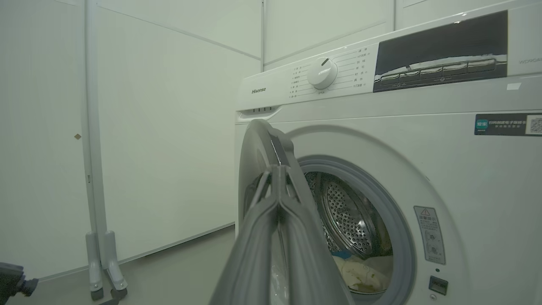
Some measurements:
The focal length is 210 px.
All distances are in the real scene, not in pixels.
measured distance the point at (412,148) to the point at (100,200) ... 117.6 centimeters
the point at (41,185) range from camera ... 80.1 centimeters
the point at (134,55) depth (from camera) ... 98.4 centimeters
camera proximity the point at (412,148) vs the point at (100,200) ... the point at (412,148)
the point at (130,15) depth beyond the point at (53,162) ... 13.2 centimeters
